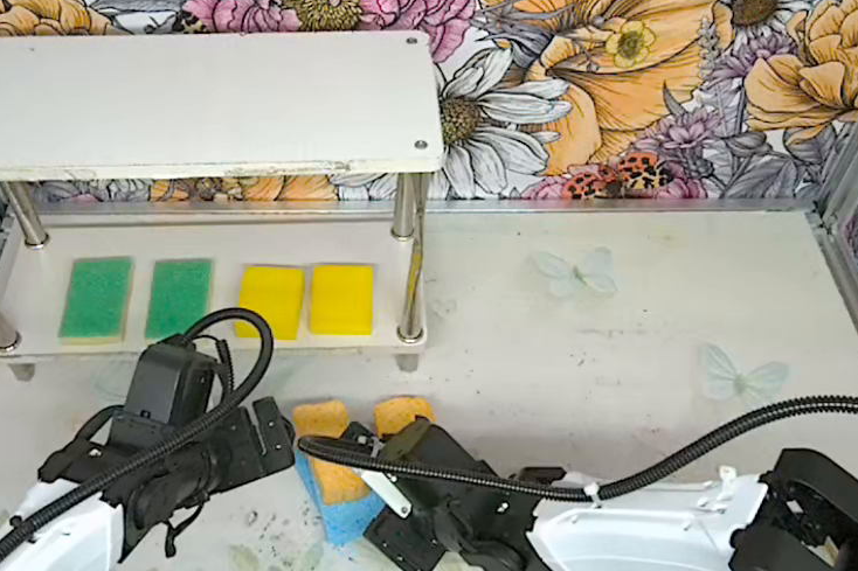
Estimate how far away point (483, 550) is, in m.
0.679
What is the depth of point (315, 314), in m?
1.032
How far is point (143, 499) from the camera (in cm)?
61.6
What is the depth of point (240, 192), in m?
1.280
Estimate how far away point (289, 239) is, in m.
1.146
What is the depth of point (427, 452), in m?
0.711
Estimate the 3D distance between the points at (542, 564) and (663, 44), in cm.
70.5
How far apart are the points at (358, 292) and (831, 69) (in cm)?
66.9
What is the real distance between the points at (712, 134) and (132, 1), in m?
0.768
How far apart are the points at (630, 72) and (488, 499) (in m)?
0.644
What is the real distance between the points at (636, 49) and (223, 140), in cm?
57.0
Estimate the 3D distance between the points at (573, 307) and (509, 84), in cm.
29.6
